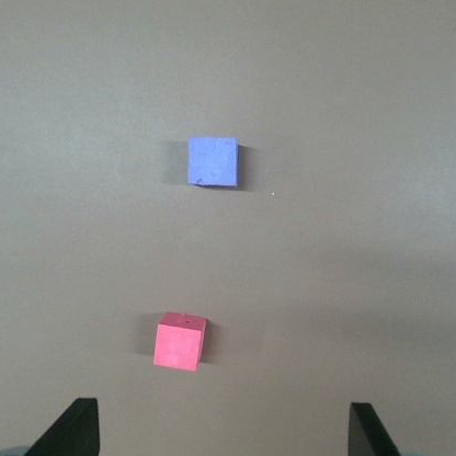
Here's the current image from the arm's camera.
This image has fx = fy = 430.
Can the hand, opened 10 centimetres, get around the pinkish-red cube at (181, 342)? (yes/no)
Yes.
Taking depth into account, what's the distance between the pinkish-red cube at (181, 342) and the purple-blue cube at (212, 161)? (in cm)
24.4 centimetres.
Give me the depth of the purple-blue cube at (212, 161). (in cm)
54.0 centimetres.
